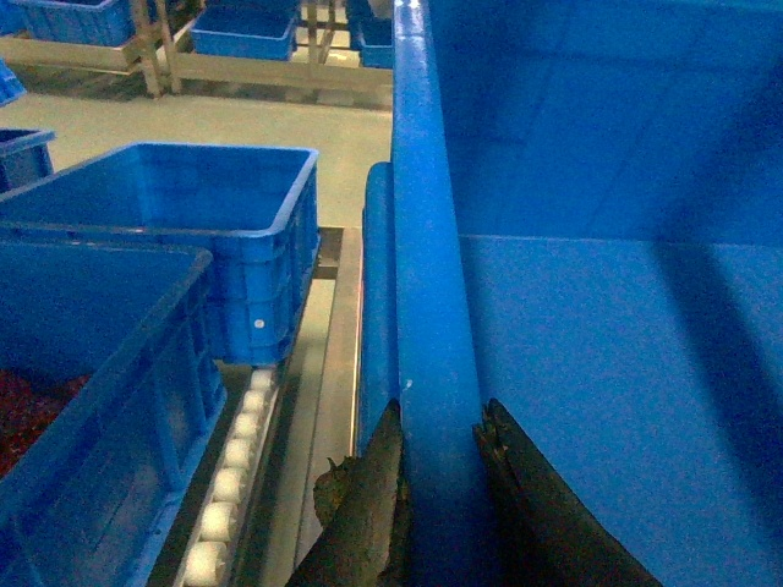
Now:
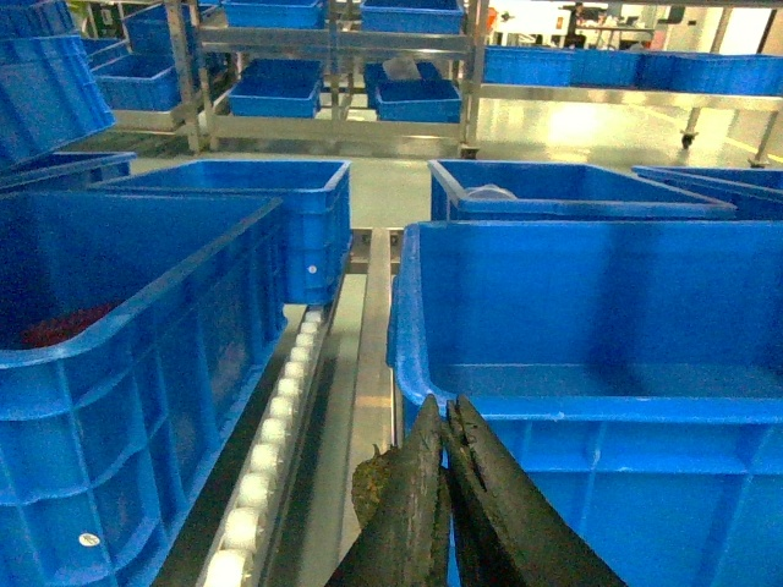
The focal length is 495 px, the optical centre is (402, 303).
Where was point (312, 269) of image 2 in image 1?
[259, 323]
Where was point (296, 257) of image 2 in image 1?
[239, 309]
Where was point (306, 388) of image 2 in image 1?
[242, 512]
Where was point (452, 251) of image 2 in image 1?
hidden
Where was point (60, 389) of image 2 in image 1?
out of view
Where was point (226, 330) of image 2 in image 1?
[110, 503]
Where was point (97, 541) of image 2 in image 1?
out of view
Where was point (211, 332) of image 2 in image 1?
[71, 542]
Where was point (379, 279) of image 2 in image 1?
[346, 323]
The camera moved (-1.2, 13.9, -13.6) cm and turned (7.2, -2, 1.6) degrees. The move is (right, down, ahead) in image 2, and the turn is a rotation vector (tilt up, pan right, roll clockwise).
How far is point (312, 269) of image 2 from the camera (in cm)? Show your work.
Match in image 1: (259, 323)
Lens distortion: small
With the camera's turn undone = (259, 323) rotated by (-7.2, 2, -1.6) degrees = (277, 389)
Disparity in y = 389 - 269 = 120 px
Pixels from centre = 389 - 303 = 86 px
Depth = (focal length * move down - pixels from centre * move ahead) / disparity = (495 * 13.9 - 86 * (-13.6)) / 120 = (6880.5 - (-1169.6)) / 120 = 8050.1 / 120 = 67.1 cm
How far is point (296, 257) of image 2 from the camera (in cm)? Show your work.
Match in image 1: (239, 309)
Lens distortion: small
With the camera's turn undone = (239, 309) rotated by (-7.2, 2, -1.6) degrees = (258, 376)
Disparity in y = 376 - 257 = 119 px
Pixels from centre = 376 - 303 = 73 px
Depth = (focal length * move down - pixels from centre * move ahead) / disparity = (495 * 13.9 - 73 * (-13.6)) / 119 = (6880.5 - (-992.8)) / 119 = 7873.3 / 119 = 66.2 cm
